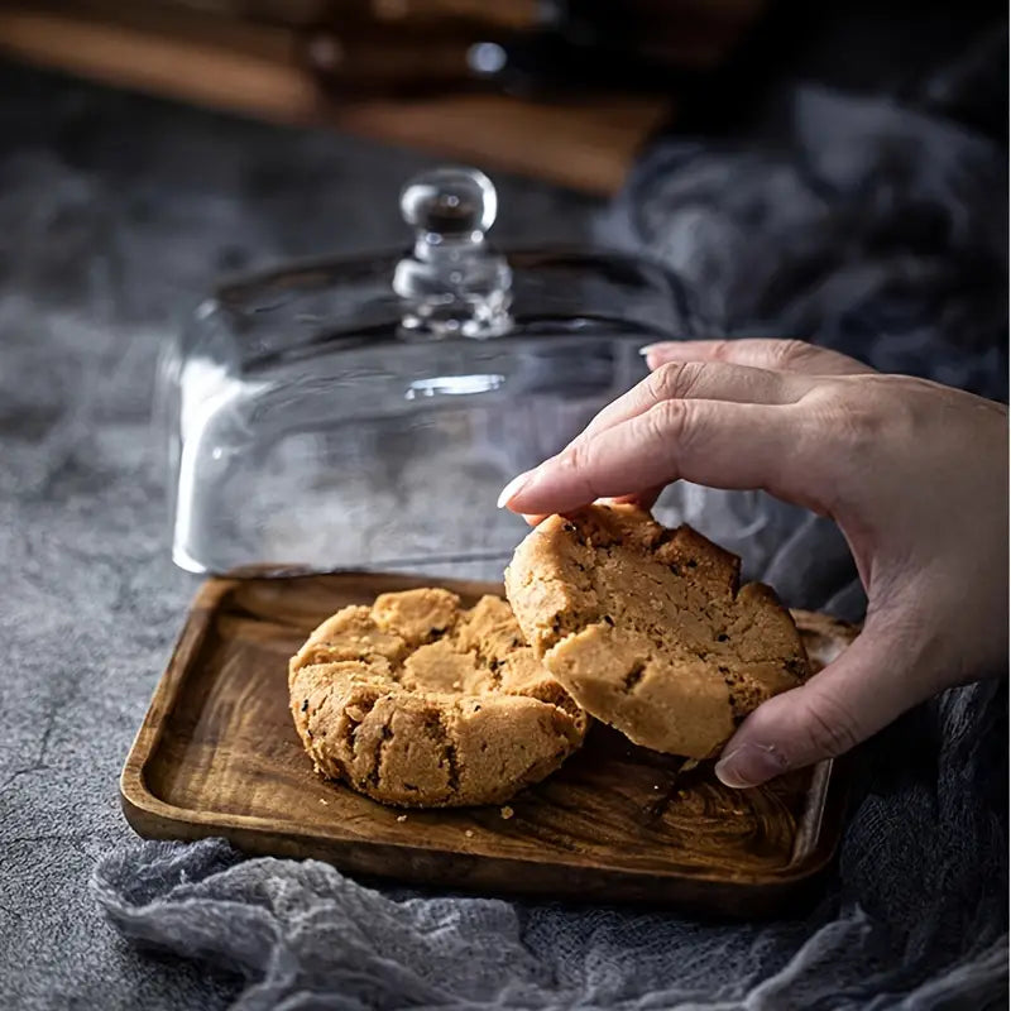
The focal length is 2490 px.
* **the glass dome cover depth:** 787 mm
* **the cookie at (652, 627) width (real):** 78 mm
* **distance from the glass dome cover at (393, 392) to the cookie at (652, 627):** 159 mm
* **length of the wooden serving tray:** 187 mm
